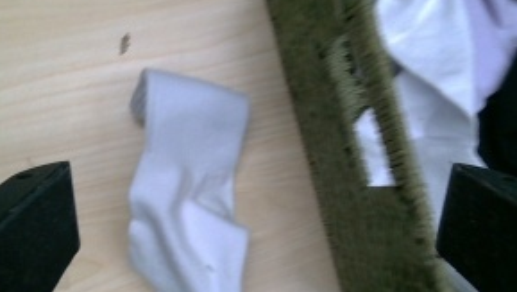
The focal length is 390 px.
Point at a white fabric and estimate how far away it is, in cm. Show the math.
Location: (190, 240)
Edge pixels: (131, 221), (235, 221)
Apparent span = 235 - 131 = 104 px
Actual span ≈ 6.4 cm
Distance from the camera = focal length * actual span / apparent span = 390 * 6.4 / 104 = 24.0 cm
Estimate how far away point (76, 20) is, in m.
0.271
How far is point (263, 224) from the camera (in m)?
0.274
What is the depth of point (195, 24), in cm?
28.1
